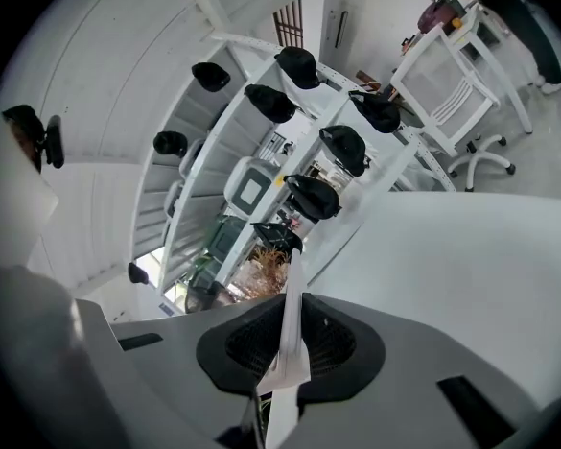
<question>Pixel <184, 128> further away than pixel <320, 189>?</question>
<answer>Yes</answer>
<question>From this vantage point, how far off is pixel <171, 209>?</question>
<answer>92.3cm</answer>
<question>How far is pixel <415, 262> from me, looking through this camera?</question>
<answer>20.0cm</answer>
<question>At what distance from the camera does pixel <411, 300> appear?</question>
<answer>16.3cm</answer>
<question>From where this photo was taken, how far away is pixel <206, 166>?</question>
<answer>77.5cm</answer>
<question>What's the range from the camera to pixel <245, 206>?</question>
<answer>79.7cm</answer>
